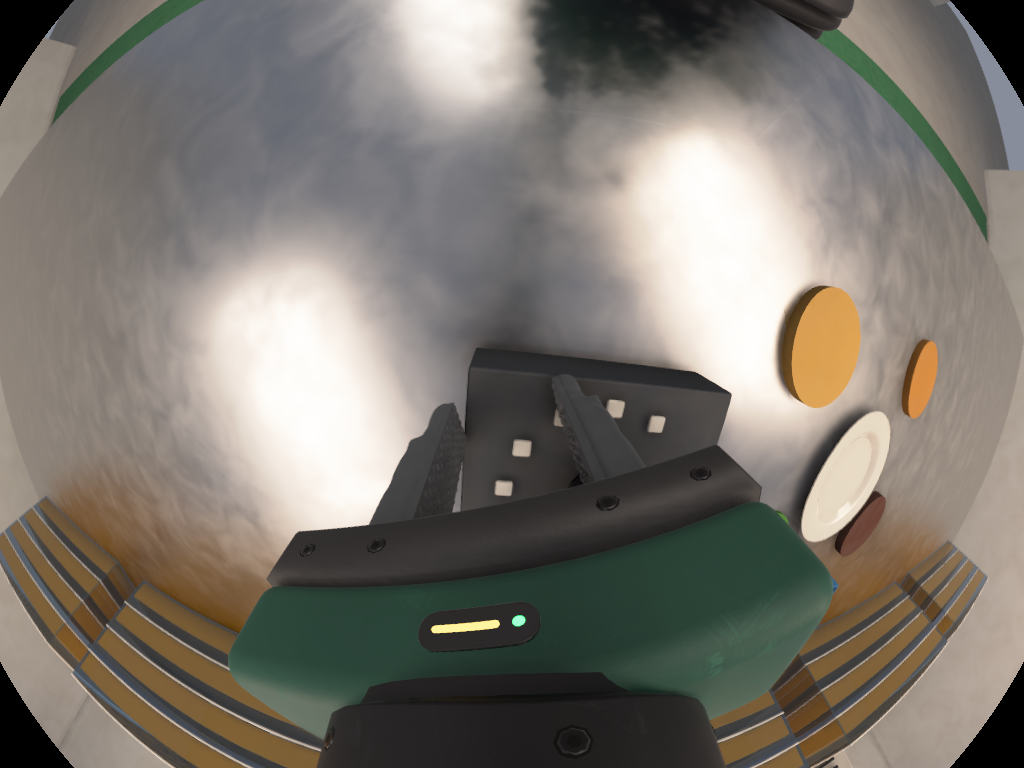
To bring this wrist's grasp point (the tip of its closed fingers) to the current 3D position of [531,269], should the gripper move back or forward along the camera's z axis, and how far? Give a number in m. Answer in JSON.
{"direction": "forward", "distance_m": 0.026}

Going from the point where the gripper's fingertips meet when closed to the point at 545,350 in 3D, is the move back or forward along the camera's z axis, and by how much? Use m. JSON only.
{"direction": "forward", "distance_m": 0.042}

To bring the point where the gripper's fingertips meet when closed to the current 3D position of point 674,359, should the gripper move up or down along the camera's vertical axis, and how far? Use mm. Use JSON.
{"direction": "up", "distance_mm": 31}

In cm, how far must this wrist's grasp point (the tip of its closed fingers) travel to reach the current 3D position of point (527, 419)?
1.2

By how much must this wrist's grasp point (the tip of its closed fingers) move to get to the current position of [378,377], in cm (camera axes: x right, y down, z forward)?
(-9.0, -1.8, 4.5)

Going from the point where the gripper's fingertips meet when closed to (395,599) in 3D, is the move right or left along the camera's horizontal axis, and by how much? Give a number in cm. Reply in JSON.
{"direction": "left", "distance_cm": 1.8}

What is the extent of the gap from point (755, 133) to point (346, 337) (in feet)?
1.136

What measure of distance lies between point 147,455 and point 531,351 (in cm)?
46.1

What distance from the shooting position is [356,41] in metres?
0.150

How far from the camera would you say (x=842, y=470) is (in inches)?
10.67

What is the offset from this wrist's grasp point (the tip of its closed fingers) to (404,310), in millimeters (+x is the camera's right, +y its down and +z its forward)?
(-67, -61, 32)

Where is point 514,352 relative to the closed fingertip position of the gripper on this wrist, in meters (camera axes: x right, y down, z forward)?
(0.004, -0.034, 0.035)

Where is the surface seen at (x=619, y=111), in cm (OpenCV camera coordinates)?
(7.2, -18.2, 17.7)

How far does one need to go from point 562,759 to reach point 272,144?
1.043 feet

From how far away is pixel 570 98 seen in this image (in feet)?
0.573

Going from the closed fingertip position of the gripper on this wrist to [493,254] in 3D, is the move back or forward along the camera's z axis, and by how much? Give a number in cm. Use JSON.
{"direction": "forward", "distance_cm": 2.3}

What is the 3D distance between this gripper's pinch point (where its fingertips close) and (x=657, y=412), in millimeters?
86

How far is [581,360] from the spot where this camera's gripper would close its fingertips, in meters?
0.065

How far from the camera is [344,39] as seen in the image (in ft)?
0.487

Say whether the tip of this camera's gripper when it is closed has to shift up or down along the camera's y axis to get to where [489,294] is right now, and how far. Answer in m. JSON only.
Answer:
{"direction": "up", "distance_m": 0.070}
